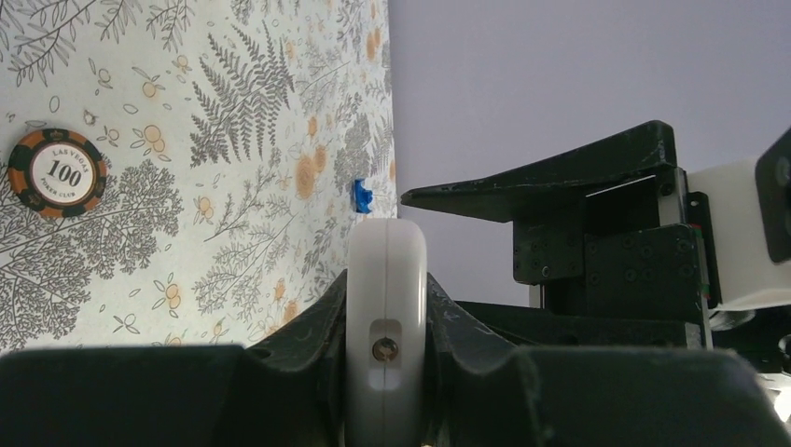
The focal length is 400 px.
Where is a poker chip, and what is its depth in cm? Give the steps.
Pixel: (56, 163)
Opposite edges: (57, 128), (57, 217)
Apparent span = 217 - 128 = 89 px
Actual span ≈ 3.9 cm
Depth = focal length * actual span / apparent span = 400 * 3.9 / 89 = 17.5 cm
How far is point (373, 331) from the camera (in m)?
0.081
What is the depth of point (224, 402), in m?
0.036
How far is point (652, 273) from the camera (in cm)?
16.6
